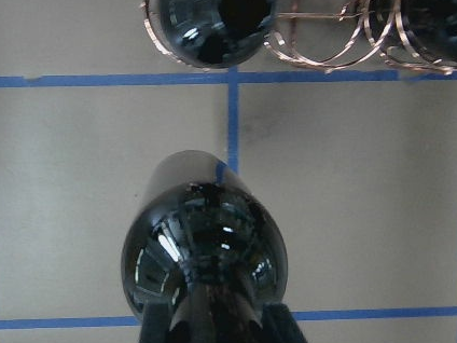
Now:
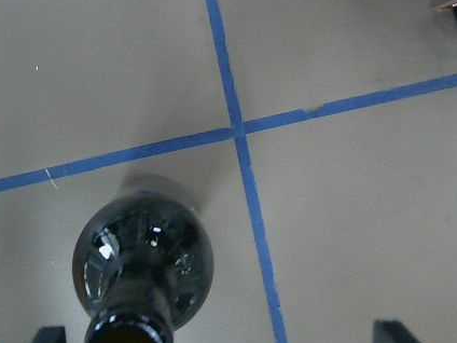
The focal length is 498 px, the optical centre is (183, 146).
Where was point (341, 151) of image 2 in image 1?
[51, 119]
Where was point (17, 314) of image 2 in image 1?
out of view
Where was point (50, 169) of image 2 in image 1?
out of view
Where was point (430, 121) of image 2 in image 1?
[133, 110]
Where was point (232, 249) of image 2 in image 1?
out of view
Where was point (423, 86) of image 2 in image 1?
[131, 79]
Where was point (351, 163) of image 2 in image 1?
[59, 131]
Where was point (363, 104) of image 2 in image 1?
[77, 83]
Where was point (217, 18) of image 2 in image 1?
out of view
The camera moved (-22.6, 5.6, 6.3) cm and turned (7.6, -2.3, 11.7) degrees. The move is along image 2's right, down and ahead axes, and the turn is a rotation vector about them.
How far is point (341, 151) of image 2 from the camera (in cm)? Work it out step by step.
Same point in image 1: (51, 119)
Lens distortion: small
Corrected for the turn = (51, 119) rotated by (-7.6, 2.3, -11.7) degrees = (75, 210)
Disparity in x = 75 − 341 = -266 px
Pixels from centre = 75 − 183 = -108 px
Depth = (focal length × move right − pixels from centre × move ahead) / disparity = (498 × (-22.6) − (-108) × 6.3) / (-266) = (-11254.8 − (-680.4)) / (-266) = -10574.4 / (-266) = 39.8 cm
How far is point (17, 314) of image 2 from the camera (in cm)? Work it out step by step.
Same point in image 1: out of view, so can't triangulate
Estimated depth ≈ 40.4 cm
